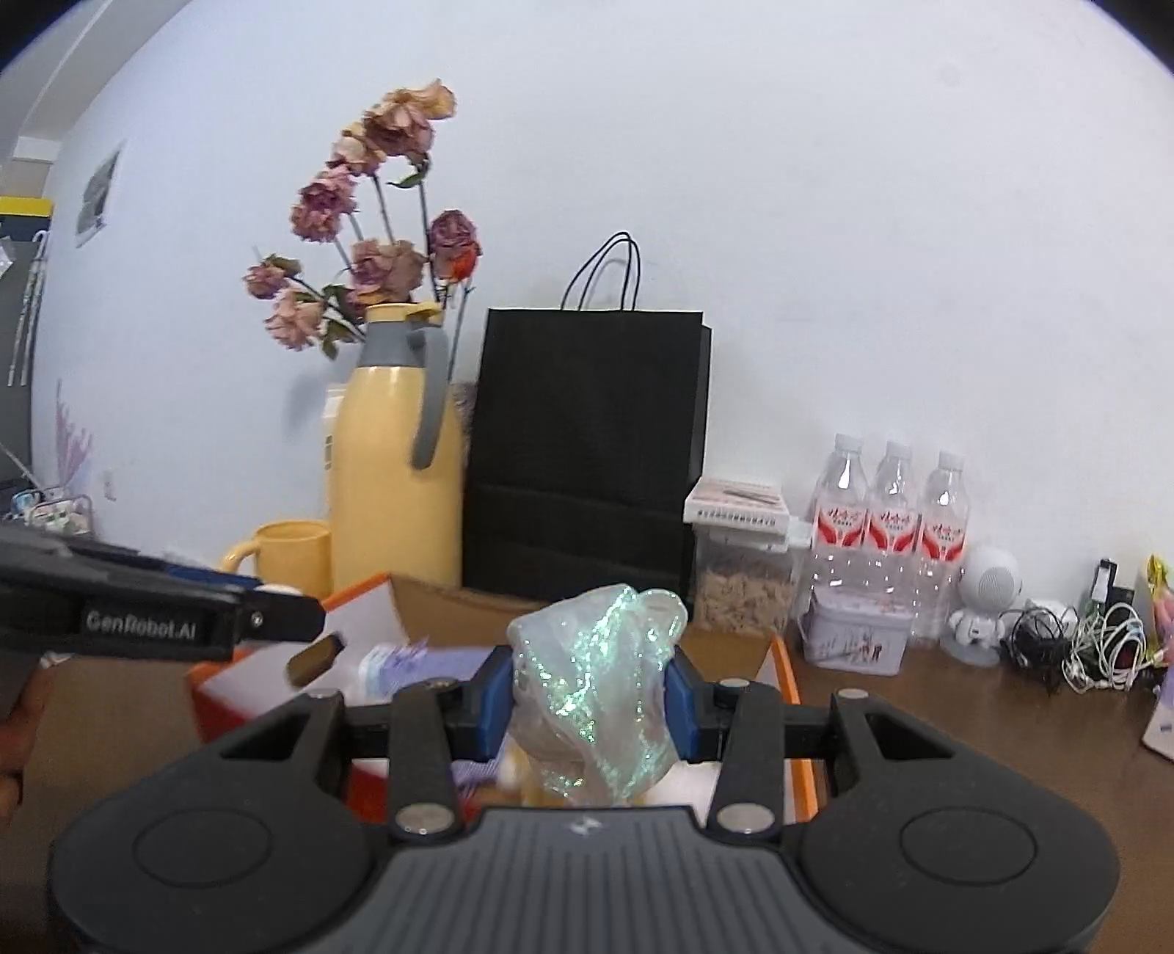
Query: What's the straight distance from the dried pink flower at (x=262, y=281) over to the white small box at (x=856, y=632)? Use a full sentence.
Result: Between the dried pink flower at (x=262, y=281) and the white small box at (x=856, y=632), the distance is 82.5 cm.
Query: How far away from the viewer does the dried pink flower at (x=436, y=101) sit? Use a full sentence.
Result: The camera sees the dried pink flower at (x=436, y=101) at a depth of 36.8 cm.
